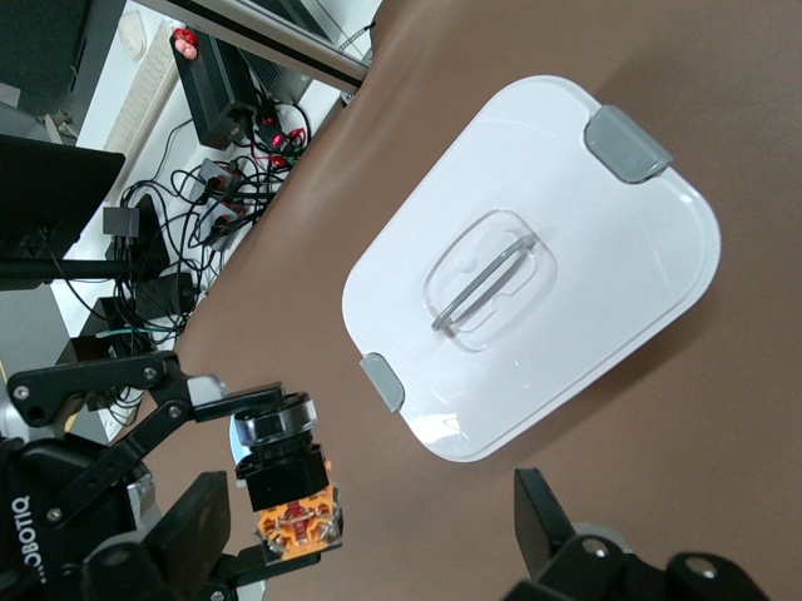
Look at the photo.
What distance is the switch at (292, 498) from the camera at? Roughly 0.187 m.
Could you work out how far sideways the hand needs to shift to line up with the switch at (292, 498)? 0.032 m left.
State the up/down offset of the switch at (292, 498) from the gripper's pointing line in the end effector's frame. 0.019 m down.
